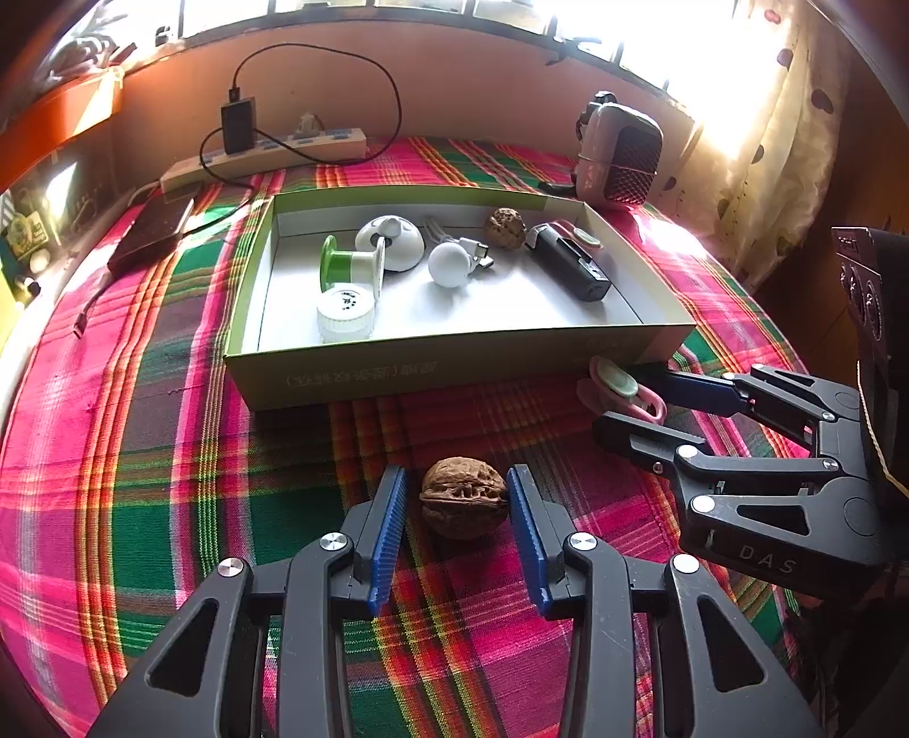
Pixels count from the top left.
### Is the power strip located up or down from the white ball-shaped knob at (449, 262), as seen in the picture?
up

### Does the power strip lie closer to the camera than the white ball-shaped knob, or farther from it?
farther

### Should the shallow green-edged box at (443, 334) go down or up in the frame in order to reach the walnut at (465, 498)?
down

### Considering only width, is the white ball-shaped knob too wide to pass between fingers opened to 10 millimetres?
yes

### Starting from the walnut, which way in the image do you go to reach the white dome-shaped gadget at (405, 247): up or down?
up

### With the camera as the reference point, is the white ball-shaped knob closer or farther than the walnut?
farther

